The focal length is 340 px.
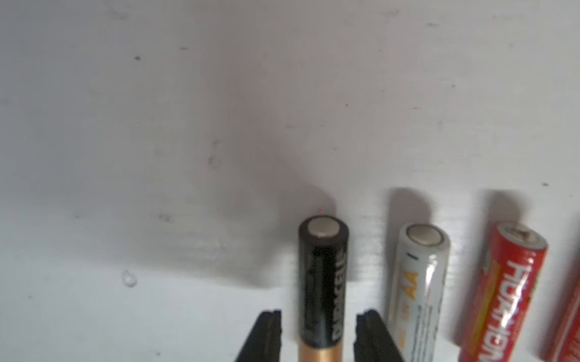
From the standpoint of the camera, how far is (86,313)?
117mm

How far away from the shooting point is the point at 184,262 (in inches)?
4.27

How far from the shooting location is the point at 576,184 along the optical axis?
0.09m

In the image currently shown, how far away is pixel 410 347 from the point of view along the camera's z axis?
0.335 ft

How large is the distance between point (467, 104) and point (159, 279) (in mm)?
100

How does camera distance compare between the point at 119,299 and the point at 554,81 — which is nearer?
the point at 554,81

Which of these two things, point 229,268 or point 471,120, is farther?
point 229,268

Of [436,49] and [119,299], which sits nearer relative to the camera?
[436,49]

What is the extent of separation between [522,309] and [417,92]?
0.06 m

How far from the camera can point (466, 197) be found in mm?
96

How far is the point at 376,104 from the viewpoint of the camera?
8.6 cm

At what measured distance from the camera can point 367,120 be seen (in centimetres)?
8.8

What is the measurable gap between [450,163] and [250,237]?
61mm

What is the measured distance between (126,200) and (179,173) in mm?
17

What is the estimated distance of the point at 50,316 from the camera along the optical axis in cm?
11.7

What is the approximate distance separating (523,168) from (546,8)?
40mm

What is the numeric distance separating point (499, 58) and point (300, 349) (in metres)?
0.09

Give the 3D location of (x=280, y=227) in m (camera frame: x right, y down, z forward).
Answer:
(-0.002, 0.012, 0.103)

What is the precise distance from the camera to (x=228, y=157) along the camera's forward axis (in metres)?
0.10

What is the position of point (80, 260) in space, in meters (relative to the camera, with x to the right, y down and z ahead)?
(-0.060, 0.020, 0.109)

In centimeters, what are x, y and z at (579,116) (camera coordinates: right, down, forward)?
(7.8, -1.6, 8.4)
